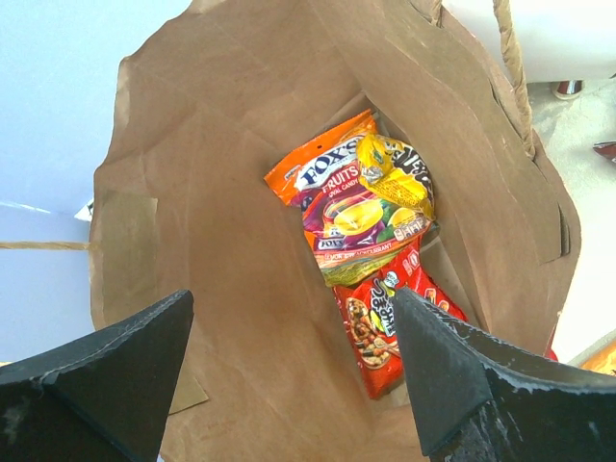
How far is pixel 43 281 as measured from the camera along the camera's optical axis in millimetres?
496

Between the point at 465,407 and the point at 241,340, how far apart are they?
0.227 meters

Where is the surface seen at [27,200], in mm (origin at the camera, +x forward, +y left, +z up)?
(542, 419, 49)

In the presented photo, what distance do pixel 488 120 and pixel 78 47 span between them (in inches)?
17.52

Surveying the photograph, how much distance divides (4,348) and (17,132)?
0.840 feet

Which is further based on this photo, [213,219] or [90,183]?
[90,183]

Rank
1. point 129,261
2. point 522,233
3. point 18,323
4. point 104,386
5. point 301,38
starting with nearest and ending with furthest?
1. point 104,386
2. point 522,233
3. point 129,261
4. point 301,38
5. point 18,323

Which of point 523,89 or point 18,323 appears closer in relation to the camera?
point 523,89

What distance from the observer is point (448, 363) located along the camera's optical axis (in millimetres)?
93

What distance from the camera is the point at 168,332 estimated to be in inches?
4.78

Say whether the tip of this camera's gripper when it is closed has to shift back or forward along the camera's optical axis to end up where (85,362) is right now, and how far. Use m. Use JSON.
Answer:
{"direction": "back", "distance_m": 0.070}

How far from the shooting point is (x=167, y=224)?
27.6 centimetres

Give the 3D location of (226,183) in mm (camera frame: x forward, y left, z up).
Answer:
(347, 80, 47)

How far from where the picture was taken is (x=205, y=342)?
261 millimetres

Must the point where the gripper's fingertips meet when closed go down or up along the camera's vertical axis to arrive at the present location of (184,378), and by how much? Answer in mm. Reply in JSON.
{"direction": "down", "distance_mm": 63}

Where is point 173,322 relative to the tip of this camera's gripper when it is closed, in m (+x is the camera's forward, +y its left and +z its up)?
(-0.022, 0.039, -0.005)

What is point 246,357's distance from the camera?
0.914 feet

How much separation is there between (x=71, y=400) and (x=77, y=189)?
1.985 ft

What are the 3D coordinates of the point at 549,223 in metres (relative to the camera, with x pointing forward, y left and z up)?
(0.148, -0.094, 0.004)

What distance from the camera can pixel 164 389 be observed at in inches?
4.64

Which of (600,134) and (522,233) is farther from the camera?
(600,134)

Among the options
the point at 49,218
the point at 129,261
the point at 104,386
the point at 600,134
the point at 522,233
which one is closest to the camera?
the point at 104,386

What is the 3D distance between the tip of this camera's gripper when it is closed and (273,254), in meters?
0.233

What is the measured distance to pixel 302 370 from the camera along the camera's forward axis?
1.028 ft

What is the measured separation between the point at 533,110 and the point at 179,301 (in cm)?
39.4

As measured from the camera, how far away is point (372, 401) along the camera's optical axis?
1.209ft

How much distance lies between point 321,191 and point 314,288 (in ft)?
0.339
